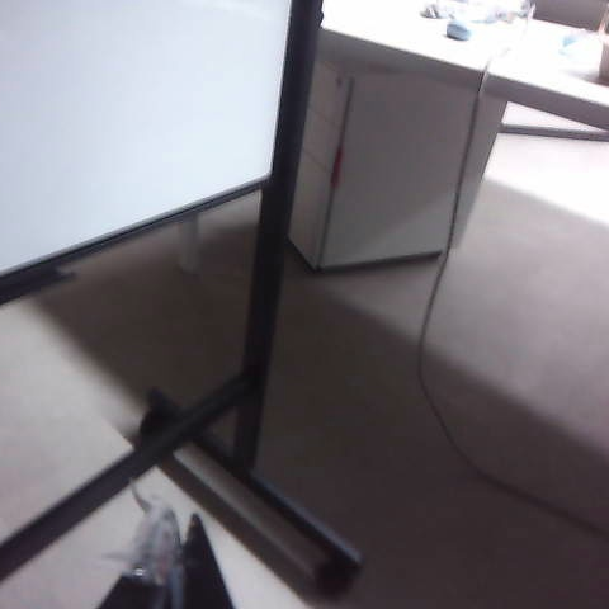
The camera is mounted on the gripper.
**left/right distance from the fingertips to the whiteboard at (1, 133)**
6.6 in left

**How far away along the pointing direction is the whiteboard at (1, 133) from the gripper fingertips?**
14.8 in

